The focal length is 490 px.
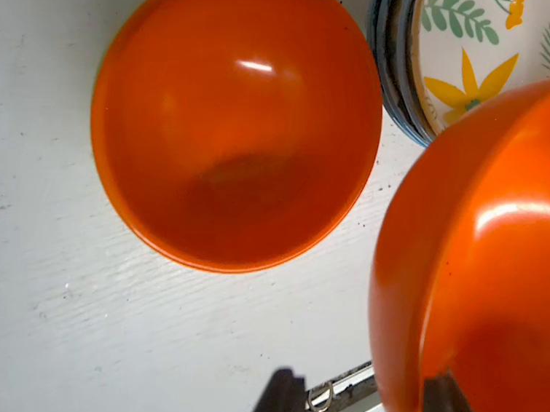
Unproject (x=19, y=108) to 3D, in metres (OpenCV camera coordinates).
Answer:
(-0.109, -0.042, 0.236)

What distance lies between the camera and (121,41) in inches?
7.39

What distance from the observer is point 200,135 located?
0.764ft

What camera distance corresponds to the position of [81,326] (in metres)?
0.275

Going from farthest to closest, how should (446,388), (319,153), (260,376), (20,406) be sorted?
(260,376), (20,406), (319,153), (446,388)

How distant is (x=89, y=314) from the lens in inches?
10.80

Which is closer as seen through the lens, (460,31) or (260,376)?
(460,31)

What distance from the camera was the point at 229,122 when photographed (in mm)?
237

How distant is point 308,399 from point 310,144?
0.619 feet

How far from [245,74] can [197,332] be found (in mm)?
139

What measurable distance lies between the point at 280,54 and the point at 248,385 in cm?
18.7

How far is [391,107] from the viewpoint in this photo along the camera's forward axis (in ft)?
0.787

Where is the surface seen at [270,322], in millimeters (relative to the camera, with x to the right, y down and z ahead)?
(1, 62, 309)

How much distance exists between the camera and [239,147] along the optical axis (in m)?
0.241

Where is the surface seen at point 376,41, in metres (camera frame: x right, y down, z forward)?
(0.049, -0.074, 0.223)

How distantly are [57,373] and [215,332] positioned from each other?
0.245 ft

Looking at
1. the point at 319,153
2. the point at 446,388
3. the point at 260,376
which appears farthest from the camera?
the point at 260,376

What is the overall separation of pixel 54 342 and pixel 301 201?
0.138 metres

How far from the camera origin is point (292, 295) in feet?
1.012

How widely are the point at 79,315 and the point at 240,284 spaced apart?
0.078 meters

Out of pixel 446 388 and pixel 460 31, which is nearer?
pixel 446 388

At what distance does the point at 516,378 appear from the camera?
0.562 feet

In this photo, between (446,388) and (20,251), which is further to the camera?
(20,251)
